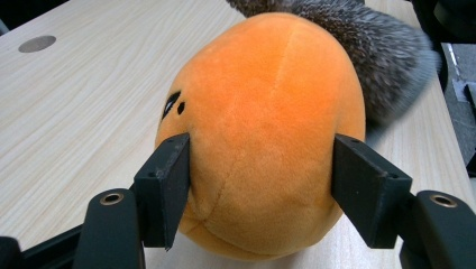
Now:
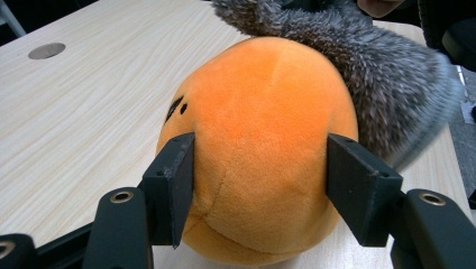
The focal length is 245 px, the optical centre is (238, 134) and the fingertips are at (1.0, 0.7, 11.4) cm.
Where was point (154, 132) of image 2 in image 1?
[153, 116]
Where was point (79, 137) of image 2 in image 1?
[78, 125]
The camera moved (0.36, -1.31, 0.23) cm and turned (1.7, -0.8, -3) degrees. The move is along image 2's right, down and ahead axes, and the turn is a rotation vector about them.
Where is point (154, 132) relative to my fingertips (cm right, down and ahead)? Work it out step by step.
In image 1: (153, 116)
Lens distortion: small
Without the rotation = (153, 116) rotated by (-1.7, 0.8, 3) degrees = (158, 119)
Parallax in y = 119 - 132 = -13 px
Pixels from centre = 119 - 134 = -15 px
Depth = (focal length · move down - pixels from centre · move ahead) / parallax = (245 · (-1.31) - (-15) · 0.23) / (-13) = (-320.95 - (-3.45)) / (-13) = -317.5 / (-13) = 24.4 cm
Right of the camera = (x - centre x) · depth / focal length = (154 - 238) · 24.4 / 245 = -8.4 cm
Down from the camera = (y - centre y) · depth / focal length = (132 - 134) · 24.4 / 245 = -0.2 cm
From the fingertips = (right, down, depth) - fingertips = (-8.4, -0.2, 24.4) - (1.0, 0.7, 11.4) = (-9.4, -0.9, 13.0) cm
Would closing now pinch that exact spot? no
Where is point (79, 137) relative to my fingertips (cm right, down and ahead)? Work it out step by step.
In image 1: (78, 125)
Lens distortion: small
Without the rotation = (78, 125) rotated by (-1.7, 0.8, 3) degrees = (84, 124)
Parallax in y = 124 - 137 = -13 px
Pixels from centre = 124 - 134 = -10 px
Depth = (focal length · move down - pixels from centre · move ahead) / parallax = (245 · (-1.31) - (-10) · 0.23) / (-13) = (-320.95 - (-2.3)) / (-13) = -318.65 / (-13) = 24.5 cm
Right of the camera ≈ -16.1 cm
Down from the camera ≈ 0.3 cm
From the fingertips = (right, down, depth) - fingertips = (-16.1, 0.3, 24.5) - (1.0, 0.7, 11.4) = (-17.1, -0.4, 13.1) cm
Would closing now pinch that exact spot? no
